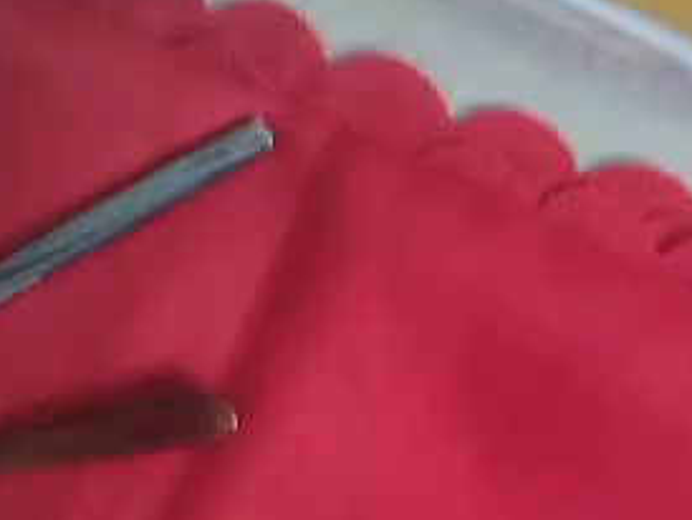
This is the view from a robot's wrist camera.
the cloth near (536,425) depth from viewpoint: 32 cm
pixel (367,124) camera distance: 34 cm
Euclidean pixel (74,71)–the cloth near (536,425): 16 cm
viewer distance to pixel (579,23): 28 cm
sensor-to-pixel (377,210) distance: 33 cm
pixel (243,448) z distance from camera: 33 cm
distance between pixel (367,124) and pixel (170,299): 7 cm
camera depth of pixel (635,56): 28 cm
